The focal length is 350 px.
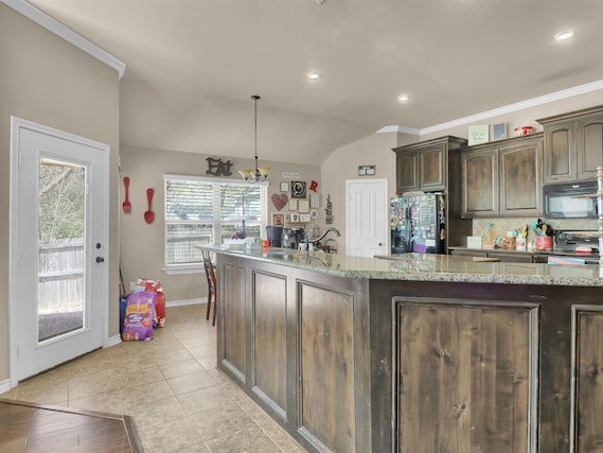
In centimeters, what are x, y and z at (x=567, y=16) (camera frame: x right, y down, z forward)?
(199, -157, 262)

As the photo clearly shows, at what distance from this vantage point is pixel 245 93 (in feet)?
13.7

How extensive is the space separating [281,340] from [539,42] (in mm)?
3241

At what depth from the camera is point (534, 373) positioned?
1.35 metres

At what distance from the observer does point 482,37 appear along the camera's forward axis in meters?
2.90

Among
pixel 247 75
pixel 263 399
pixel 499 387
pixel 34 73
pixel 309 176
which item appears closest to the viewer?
pixel 499 387

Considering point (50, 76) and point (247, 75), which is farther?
point (247, 75)

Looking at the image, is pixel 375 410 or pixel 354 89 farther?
pixel 354 89

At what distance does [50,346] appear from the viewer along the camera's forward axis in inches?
116

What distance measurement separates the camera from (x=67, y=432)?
208 centimetres

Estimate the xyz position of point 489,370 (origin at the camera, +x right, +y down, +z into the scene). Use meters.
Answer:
(0.75, 0.58, 1.41)

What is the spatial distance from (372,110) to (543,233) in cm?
261

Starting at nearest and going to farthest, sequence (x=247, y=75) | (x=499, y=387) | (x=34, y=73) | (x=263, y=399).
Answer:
(x=499, y=387)
(x=263, y=399)
(x=34, y=73)
(x=247, y=75)

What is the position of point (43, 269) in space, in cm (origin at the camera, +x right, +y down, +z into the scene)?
(-217, 37, 295)

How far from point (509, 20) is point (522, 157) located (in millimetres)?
2010

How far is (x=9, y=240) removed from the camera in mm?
2623

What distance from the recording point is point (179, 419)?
7.32 feet

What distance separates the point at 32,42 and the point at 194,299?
386 cm

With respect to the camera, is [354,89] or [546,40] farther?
[354,89]

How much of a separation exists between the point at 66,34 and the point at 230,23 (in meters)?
1.47

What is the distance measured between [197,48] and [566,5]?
9.39 feet

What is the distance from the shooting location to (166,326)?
4303mm

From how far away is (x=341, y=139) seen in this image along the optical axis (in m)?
5.97
